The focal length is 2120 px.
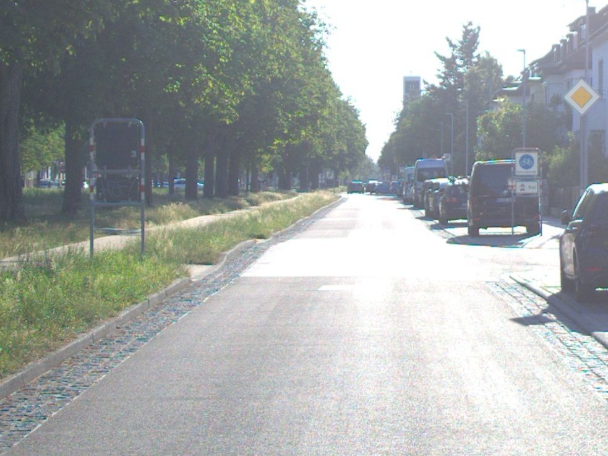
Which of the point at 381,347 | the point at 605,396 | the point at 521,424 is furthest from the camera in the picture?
the point at 381,347

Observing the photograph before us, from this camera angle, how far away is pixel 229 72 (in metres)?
69.9

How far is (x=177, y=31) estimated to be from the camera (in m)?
57.2

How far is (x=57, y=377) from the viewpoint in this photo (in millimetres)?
16974

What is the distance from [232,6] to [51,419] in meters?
46.0

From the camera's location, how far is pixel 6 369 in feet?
51.7

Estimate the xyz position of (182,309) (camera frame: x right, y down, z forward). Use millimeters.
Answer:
(-1415, 951, 24921)

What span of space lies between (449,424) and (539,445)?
43.0 inches

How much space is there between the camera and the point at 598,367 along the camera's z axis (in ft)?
58.6

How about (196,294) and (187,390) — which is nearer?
(187,390)

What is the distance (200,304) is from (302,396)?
11.1 metres

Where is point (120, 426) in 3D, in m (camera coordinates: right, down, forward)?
(-1.16, 1.25, 13.54)

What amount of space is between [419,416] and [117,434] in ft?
6.81

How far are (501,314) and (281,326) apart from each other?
342cm

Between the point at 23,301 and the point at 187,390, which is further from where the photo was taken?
the point at 23,301

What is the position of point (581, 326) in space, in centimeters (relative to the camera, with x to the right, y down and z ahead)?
(296, 105, 2250)

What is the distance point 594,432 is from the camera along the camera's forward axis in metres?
13.3

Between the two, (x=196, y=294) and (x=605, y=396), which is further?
(x=196, y=294)

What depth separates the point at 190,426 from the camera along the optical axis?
44.3 feet

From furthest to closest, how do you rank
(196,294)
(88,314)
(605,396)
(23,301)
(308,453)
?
(196,294) → (23,301) → (88,314) → (605,396) → (308,453)

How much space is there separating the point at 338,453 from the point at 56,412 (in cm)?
300

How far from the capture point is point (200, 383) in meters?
16.1

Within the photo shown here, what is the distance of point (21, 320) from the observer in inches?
717
